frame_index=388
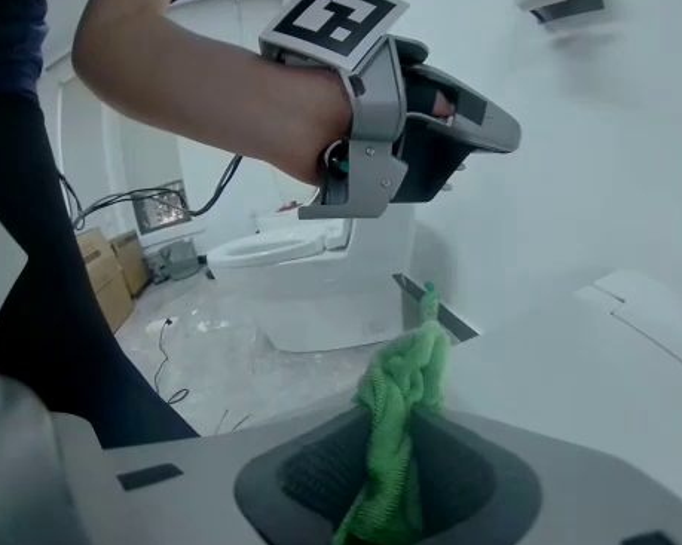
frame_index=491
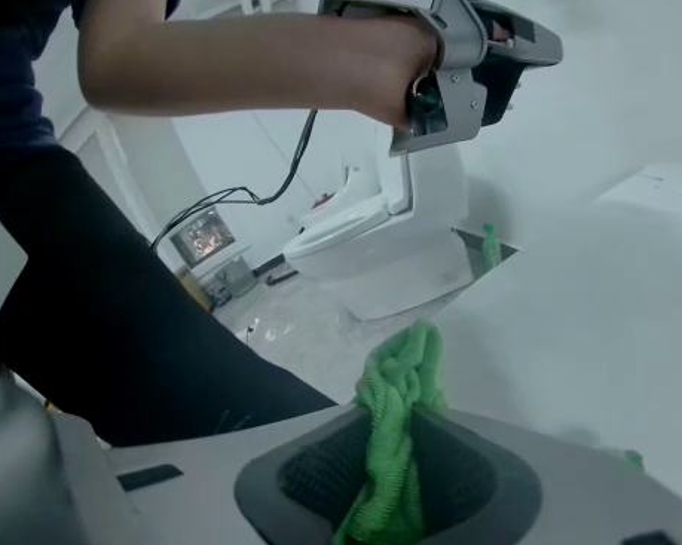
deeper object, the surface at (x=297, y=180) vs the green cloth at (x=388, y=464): surface at (x=297, y=180)
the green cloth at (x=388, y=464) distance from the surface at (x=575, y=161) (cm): 83.1
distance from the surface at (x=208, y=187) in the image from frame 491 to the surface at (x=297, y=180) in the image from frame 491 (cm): 107.0
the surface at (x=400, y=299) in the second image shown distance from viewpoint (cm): 96.2
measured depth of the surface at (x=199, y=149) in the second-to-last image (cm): 216.8
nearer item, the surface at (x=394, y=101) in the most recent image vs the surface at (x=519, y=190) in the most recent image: surface at (x=394, y=101) in the most recent image
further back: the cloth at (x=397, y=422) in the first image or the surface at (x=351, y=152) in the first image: surface at (x=351, y=152) in the first image
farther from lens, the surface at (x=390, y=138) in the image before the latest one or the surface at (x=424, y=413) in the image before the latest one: surface at (x=390, y=138) in the image before the latest one
